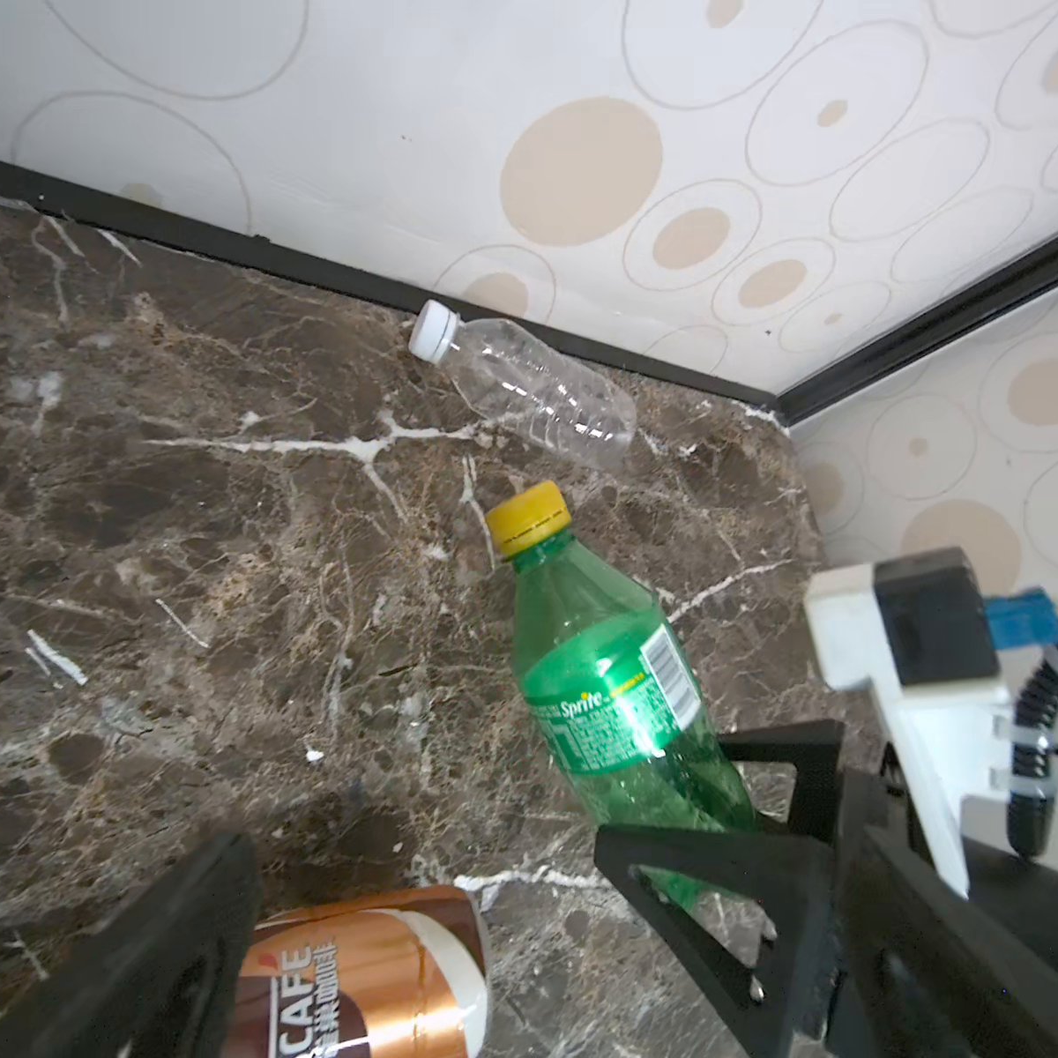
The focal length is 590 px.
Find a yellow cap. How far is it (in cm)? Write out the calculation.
Pixel: (532, 516)
Opposite edges: (492, 536), (563, 500)
Apparent span = sqrt((563 - 492)**2 + (536 - 500)**2) = 80 px
Actual span ~ 2.9 cm
Depth = focal length * actual span / apparent span = 590 * 2.9 / 80 = 21.4 cm
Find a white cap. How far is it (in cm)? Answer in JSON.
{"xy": [438, 321], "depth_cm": 35.1}
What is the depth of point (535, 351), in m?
0.387
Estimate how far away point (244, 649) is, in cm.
26.3
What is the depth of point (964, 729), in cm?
16.6
